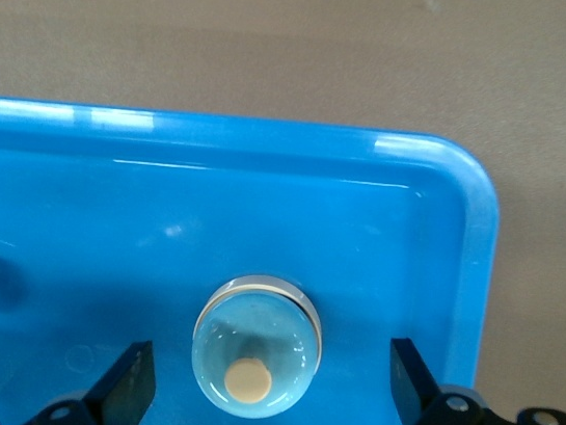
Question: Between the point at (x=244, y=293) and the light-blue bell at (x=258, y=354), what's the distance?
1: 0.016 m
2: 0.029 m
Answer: 2: 0.029 m

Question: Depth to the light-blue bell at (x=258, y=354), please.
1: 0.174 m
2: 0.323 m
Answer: 1: 0.174 m

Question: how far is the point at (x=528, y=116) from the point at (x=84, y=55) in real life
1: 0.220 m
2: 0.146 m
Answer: 1: 0.220 m

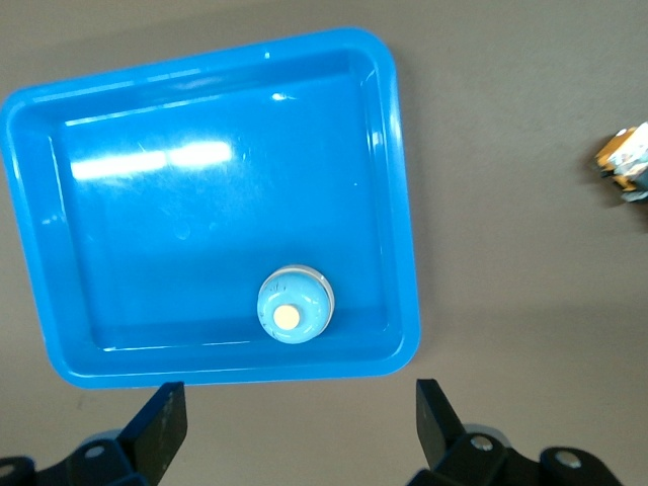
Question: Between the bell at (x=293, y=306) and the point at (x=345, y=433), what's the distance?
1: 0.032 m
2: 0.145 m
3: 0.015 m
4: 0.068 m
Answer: 2: 0.145 m

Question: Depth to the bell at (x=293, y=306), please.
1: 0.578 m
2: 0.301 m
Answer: 2: 0.301 m

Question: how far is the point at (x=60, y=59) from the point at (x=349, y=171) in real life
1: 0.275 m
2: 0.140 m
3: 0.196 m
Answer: 1: 0.275 m

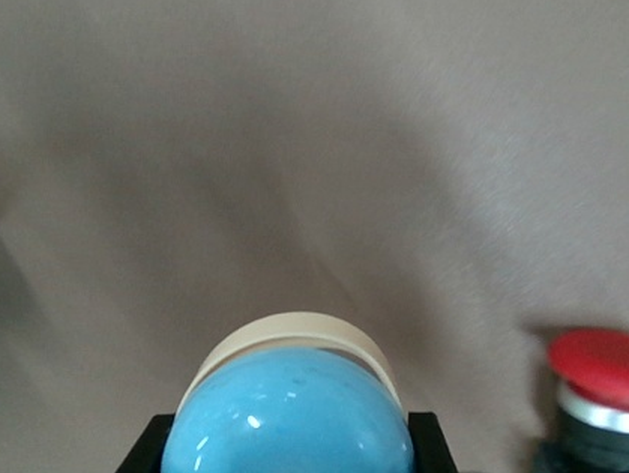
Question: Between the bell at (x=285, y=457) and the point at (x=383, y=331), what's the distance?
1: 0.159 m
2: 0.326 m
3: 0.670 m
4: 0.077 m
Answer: 4: 0.077 m

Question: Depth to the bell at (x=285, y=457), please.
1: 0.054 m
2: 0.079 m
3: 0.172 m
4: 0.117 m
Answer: 4: 0.117 m

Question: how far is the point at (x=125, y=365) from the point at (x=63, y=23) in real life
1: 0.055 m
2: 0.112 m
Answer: 2: 0.112 m

